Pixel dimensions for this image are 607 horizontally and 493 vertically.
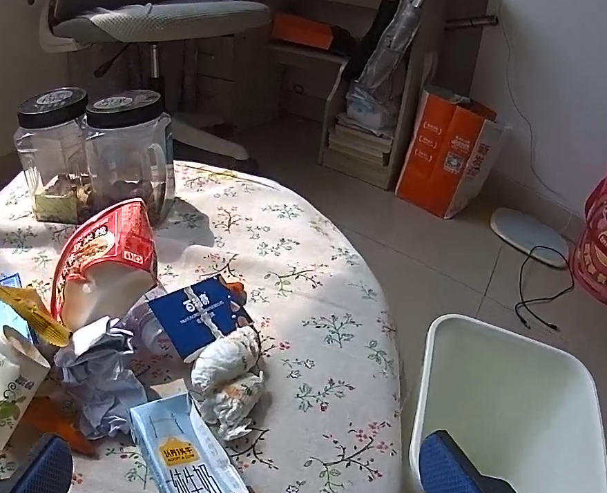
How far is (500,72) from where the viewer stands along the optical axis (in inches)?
46.24

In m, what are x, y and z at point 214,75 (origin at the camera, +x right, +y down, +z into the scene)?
(-0.295, -0.618, 1.409)

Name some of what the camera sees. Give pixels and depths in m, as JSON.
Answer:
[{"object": "small blue carton", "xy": [204, 317], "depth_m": 0.344}, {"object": "white wrapper", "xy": [228, 372], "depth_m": 0.311}, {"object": "office chair", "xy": [138, 7], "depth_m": 0.785}, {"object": "milk carton", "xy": [196, 478], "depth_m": 0.237}, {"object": "white bin", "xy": [504, 420], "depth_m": 0.479}, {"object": "red noodle bowl", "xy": [106, 257], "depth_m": 0.309}]

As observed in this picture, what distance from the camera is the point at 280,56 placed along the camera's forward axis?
148.2 centimetres

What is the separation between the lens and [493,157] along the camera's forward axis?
1.134 meters

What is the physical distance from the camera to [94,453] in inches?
10.50

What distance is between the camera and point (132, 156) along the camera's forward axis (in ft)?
1.533

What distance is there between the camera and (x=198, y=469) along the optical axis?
0.243 m

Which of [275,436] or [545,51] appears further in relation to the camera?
[545,51]

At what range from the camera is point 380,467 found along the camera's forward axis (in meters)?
0.296

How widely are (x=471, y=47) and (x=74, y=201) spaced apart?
124.2 centimetres

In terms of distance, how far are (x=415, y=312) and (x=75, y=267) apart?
69.8 cm

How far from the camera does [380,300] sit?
0.464 m

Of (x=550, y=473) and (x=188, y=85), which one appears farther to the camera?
(x=188, y=85)

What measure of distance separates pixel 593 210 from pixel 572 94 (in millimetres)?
361

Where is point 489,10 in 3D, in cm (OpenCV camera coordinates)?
(59.6, -76.1, 109.6)

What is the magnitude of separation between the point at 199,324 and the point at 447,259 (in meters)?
0.825

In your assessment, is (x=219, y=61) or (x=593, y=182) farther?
(x=219, y=61)
